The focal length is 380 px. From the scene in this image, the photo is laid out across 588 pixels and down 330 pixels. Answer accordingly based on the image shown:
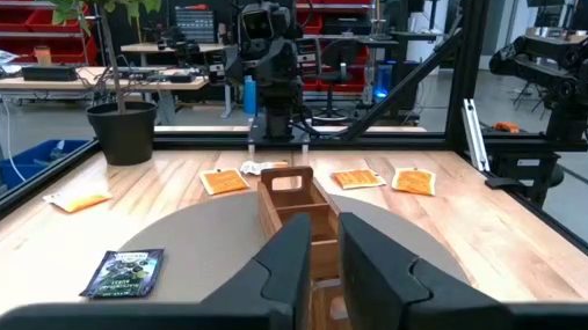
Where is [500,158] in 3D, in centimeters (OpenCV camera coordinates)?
(42.3, -1.4, 77.0)

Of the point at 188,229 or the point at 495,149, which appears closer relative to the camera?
the point at 188,229

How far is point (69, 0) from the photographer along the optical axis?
59.3 centimetres

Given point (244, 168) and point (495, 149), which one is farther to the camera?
point (495, 149)

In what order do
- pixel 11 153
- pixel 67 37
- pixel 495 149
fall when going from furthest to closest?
1. pixel 67 37
2. pixel 11 153
3. pixel 495 149

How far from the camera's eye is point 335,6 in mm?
3675

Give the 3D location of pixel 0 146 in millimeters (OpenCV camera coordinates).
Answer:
(-1989, -125, 2499)

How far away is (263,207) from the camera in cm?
44.7

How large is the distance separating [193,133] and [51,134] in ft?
9.833

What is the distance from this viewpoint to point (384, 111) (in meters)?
0.747

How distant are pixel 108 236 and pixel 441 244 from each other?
401 millimetres

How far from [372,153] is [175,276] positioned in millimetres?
481

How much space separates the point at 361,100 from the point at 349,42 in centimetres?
57.6

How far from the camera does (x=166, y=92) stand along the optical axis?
2.250 metres

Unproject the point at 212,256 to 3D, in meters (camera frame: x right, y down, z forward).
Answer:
(-0.091, 0.102, 0.418)

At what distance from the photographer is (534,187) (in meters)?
0.792

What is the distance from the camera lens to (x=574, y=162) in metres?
3.143

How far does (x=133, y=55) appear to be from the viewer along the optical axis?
3601mm

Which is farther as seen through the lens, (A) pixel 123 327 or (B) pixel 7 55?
(B) pixel 7 55

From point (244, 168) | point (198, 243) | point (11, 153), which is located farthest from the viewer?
point (11, 153)

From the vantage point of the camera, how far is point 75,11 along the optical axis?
61.0 centimetres

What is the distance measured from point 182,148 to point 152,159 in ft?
0.241

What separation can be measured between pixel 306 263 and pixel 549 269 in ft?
1.422
